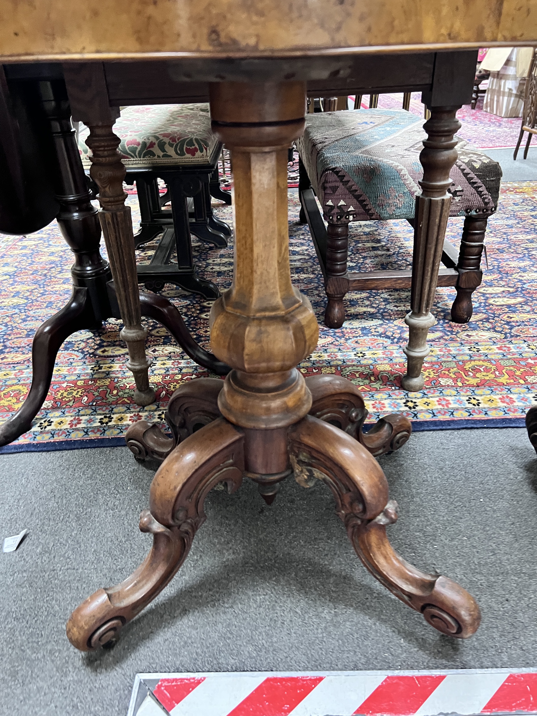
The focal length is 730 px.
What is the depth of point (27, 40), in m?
0.736
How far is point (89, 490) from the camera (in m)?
1.290
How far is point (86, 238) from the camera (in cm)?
155.4
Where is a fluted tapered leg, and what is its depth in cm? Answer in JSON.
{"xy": [120, 250], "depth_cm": 141.8}
